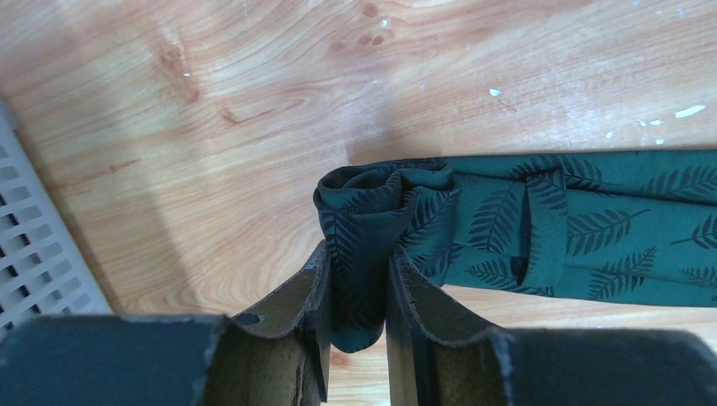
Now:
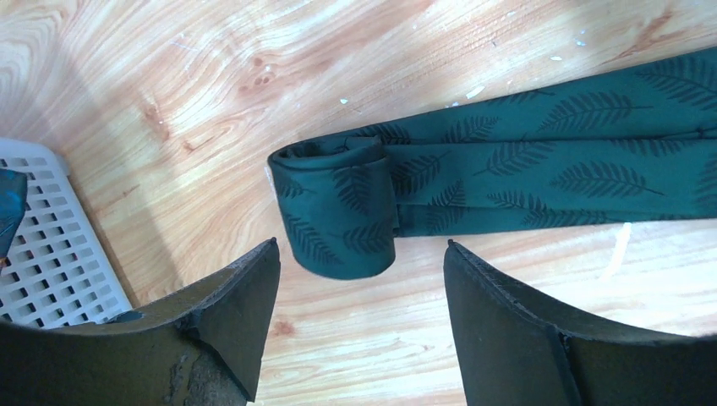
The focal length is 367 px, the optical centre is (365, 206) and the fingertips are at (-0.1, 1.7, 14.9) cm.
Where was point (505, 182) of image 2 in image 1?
[710, 256]
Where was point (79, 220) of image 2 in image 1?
[39, 201]
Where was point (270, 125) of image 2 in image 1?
[371, 107]
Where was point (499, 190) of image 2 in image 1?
[700, 265]
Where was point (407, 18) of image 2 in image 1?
out of view
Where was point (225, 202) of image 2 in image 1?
[277, 201]
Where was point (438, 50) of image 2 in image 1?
[659, 44]
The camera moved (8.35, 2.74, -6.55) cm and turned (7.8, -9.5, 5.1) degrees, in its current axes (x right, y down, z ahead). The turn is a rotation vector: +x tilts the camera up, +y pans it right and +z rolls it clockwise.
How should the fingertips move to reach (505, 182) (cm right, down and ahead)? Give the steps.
In image 1: (710, 256)
Lens distortion: small
Corrected for the turn = (710, 256) rotated by (-7.8, 9.5, -5.1) degrees = (866, 282)
Shift in x = 866 - 505 = 361 px
Pixels from centre = 866 - 365 = 501 px
Depth = (focal length * move right - pixels from centre * move ahead) / shift = (367 * 8.35 - 501 * (-6.55)) / 361 = (3064.45 - (-3281.55)) / 361 = 6346 / 361 = 17.6 cm
Right of the camera = (x - centre x) * depth / focal length = (505 - 365) * 17.6 / 367 = 6.7 cm
Down from the camera = (y - centre y) * depth / focal length = (182 - 206) * 17.6 / 367 = -1.2 cm
From the fingertips = (right, down, depth) - fingertips = (6.7, -1.2, 17.6) - (-0.1, 1.7, 14.9) = (6.8, -2.9, 2.7) cm
Between the fingers? no
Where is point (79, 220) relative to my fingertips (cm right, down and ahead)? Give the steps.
In image 1: (39, 201)
Lens distortion: small
Corrected for the turn = (39, 201) rotated by (-7.8, 9.5, -5.1) degrees = (134, 272)
Shift in x = 134 - 79 = 55 px
Pixels from centre = 134 - 365 = -231 px
Depth = (focal length * move right - pixels from centre * move ahead) / shift = (367 * 8.35 - (-231) * (-6.55)) / 55 = (3064.45 - 1513.05) / 55 = 1551.4 / 55 = 28.2 cm
Right of the camera ~ -22.2 cm
Down from the camera ~ 1.1 cm
From the fingertips = (right, down, depth) - fingertips = (-22.2, 1.1, 28.2) - (-0.1, 1.7, 14.9) = (-22.1, -0.6, 13.3) cm
Between the fingers? no
